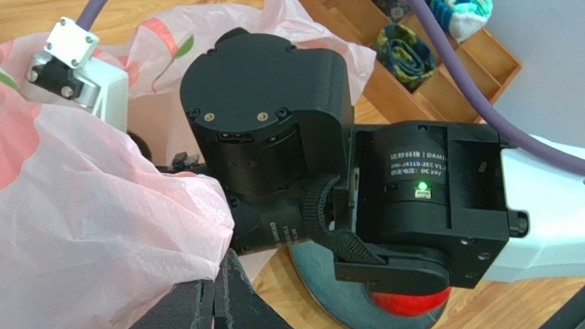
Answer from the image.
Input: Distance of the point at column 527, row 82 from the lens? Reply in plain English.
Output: It's about 85.2 cm away.
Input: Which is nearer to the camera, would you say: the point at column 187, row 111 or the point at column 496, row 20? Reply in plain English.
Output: The closer one is the point at column 187, row 111.
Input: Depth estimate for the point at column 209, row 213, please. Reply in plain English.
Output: It's about 12.6 cm away.
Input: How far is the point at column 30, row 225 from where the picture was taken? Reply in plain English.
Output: 12.0 cm from the camera.
